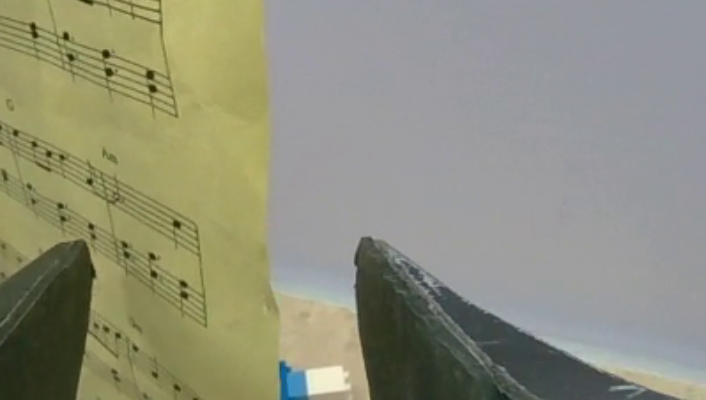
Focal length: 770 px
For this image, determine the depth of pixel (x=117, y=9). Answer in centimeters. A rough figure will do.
12 centimeters.
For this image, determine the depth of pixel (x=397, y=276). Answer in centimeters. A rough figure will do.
13 centimeters.
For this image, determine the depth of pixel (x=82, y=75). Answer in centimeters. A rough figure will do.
13 centimeters.
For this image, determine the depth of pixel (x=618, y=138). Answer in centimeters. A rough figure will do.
70 centimeters.
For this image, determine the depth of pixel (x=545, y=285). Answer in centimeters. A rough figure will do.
83 centimeters.
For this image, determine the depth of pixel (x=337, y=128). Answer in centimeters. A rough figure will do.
80 centimeters.
